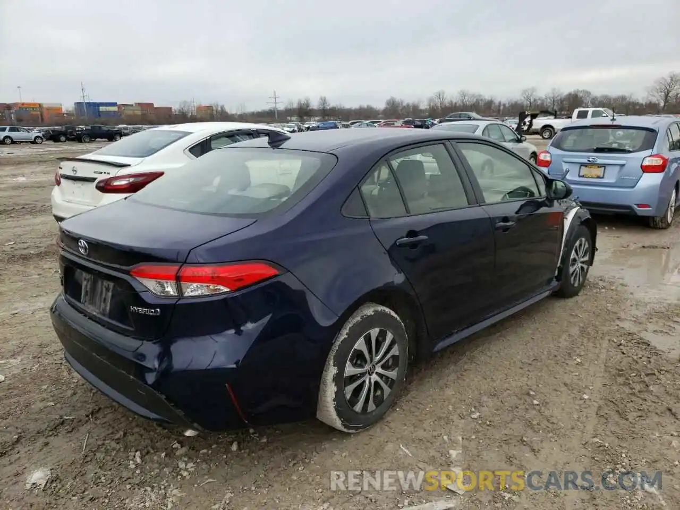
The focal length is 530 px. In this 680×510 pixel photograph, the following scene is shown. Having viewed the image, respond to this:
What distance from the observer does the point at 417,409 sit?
3172 millimetres

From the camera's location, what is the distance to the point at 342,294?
260cm

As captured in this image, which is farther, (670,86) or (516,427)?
(670,86)

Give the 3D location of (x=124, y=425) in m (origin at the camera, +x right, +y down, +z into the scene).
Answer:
(-1.23, 0.97, 3.02)

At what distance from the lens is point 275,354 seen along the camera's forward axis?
2396 mm

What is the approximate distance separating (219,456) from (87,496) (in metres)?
0.63

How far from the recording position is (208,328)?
2285mm

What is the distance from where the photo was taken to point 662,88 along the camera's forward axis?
7775 cm

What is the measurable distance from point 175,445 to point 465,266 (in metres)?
2.01

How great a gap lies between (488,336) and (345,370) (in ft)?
6.12

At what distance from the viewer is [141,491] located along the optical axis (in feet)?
8.26

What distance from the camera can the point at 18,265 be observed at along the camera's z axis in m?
6.02

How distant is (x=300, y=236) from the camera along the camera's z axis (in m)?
2.54

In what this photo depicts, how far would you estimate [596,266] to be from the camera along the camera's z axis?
6.09 m

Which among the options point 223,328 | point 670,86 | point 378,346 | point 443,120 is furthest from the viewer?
point 670,86

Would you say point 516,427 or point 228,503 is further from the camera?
point 516,427

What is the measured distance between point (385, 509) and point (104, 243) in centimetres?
179

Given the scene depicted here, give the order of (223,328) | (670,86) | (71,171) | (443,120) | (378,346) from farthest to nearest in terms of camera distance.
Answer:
1. (670,86)
2. (443,120)
3. (71,171)
4. (378,346)
5. (223,328)

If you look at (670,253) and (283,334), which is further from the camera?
(670,253)

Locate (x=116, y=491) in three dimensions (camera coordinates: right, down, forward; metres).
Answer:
(-1.06, 1.12, 2.51)

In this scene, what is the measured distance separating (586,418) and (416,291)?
1.23 meters

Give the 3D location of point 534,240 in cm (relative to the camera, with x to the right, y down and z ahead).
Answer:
(149, -11, 407)

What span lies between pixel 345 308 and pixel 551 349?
2082 millimetres
